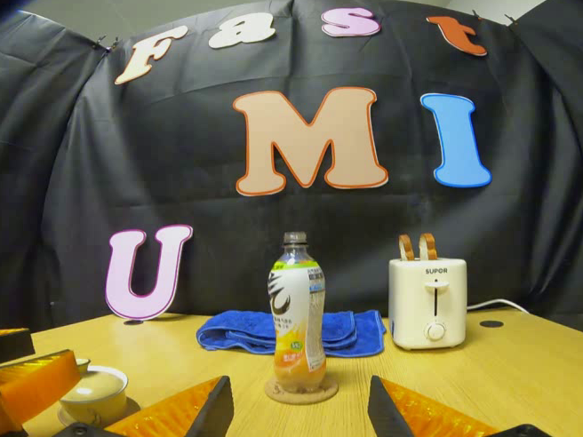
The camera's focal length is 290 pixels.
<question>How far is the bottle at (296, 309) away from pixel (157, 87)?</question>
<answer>Just about 91.4 cm.</answer>
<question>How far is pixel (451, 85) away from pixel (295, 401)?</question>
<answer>Just about 95.3 cm.</answer>
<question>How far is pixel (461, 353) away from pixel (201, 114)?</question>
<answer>Just about 89.3 cm.</answer>
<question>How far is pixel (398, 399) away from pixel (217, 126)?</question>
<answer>Just about 78.8 cm.</answer>
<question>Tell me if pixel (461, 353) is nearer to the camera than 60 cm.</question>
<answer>Yes</answer>
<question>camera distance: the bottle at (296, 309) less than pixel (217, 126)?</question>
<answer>Yes</answer>
